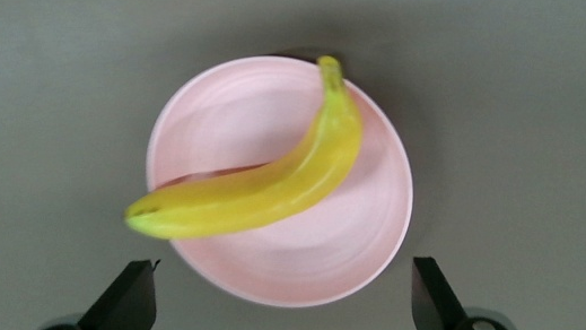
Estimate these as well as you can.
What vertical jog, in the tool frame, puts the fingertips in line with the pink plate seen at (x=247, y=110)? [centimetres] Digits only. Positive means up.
3.7
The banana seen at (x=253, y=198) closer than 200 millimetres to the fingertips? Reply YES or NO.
YES
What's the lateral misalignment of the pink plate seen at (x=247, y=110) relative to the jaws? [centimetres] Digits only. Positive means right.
-3.6
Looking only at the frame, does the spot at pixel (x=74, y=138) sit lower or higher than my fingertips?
higher
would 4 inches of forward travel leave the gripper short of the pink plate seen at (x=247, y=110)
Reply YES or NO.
YES
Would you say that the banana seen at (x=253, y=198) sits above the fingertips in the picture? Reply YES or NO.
YES
